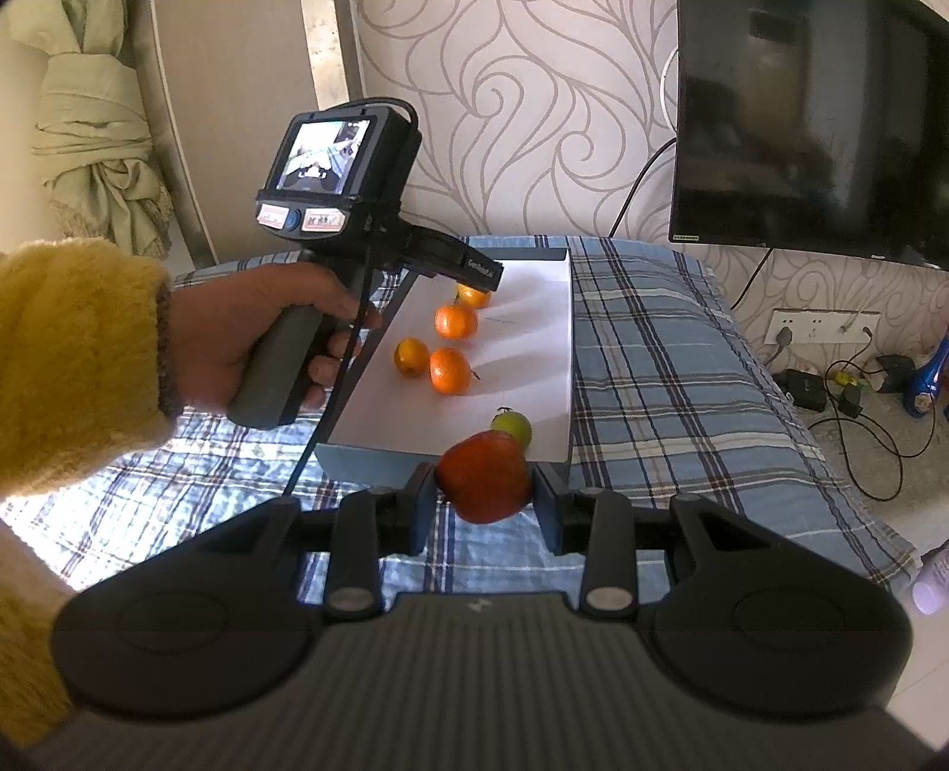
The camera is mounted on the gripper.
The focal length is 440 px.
Tearing strips off a print of this image starting at its bottom, which of the wall socket or the red fruit located at [482, 475] is torn away first?
the red fruit
Suppose someone insists the wall socket is not closer to the camera than the red fruit located at [482, 475]. Are they wrong or right?
right
If two balls were rolled at equal speed straight from the camera, one to the wall socket and one to the red fruit located at [482, 475], which object would be hit later, the red fruit located at [482, 475] or the wall socket?
the wall socket
If a sheet were pulled sideways across the picture so it covered the red fruit located at [482, 475] before the wall socket, which side would it come from, right or left?
left
If the red fruit located at [482, 475] started tipping sideways toward the wall socket, which side of the red fruit located at [482, 475], right or left as the camera sees it, would need a brace?
right
Calling sorted(objects, key=lambda o: o.y) on pixel coordinates with y pointing down, which is last, the wall socket or the red fruit located at [482, 475]?
the red fruit
